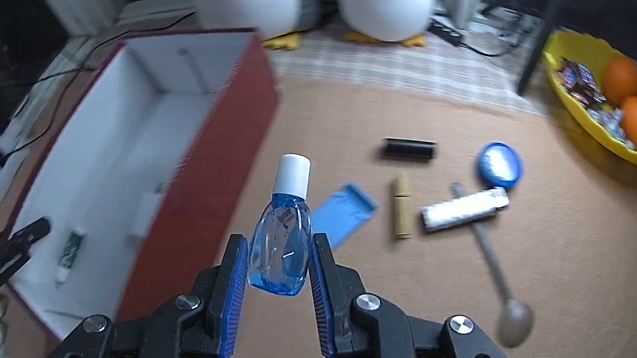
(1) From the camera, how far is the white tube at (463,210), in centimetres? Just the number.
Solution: 23
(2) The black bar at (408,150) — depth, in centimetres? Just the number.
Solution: 27
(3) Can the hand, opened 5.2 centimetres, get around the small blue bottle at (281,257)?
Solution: Yes
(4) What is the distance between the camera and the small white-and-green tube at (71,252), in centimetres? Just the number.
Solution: 29
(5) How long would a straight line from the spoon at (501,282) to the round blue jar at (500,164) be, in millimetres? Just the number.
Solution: 111
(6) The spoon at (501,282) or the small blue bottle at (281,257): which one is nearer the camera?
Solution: small blue bottle
